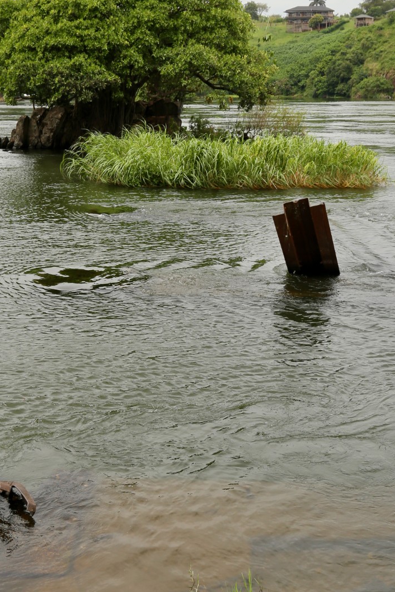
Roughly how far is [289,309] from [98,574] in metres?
7.78

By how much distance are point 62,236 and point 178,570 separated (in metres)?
13.8

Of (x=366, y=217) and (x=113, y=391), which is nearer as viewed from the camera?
(x=113, y=391)

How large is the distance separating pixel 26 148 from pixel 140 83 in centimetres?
797

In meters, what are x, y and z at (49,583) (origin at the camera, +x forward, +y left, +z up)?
(5.33, 1.03, -2.00)

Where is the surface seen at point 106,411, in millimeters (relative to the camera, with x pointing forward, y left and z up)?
(8523, 1009, -1276)

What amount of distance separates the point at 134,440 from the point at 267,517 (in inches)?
77.5

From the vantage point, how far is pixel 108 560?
5610 mm

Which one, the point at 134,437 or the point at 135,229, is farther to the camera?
the point at 135,229

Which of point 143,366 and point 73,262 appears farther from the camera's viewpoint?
point 73,262

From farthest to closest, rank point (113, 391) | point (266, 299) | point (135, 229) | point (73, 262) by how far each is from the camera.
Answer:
point (135, 229) → point (73, 262) → point (266, 299) → point (113, 391)

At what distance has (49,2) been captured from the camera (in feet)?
108

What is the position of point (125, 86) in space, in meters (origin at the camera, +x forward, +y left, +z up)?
(34.53, 3.21, 9.23)

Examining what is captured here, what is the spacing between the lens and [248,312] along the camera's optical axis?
12559mm

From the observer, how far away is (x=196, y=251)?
16847mm

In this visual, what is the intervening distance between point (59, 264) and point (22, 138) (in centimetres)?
2559

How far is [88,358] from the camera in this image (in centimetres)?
1020

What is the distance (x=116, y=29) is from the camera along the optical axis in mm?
32094

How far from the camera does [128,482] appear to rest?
6907 mm

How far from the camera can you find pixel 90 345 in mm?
10697

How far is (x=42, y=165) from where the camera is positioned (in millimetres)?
33085

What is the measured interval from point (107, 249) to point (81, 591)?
486 inches

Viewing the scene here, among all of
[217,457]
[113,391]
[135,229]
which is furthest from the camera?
[135,229]
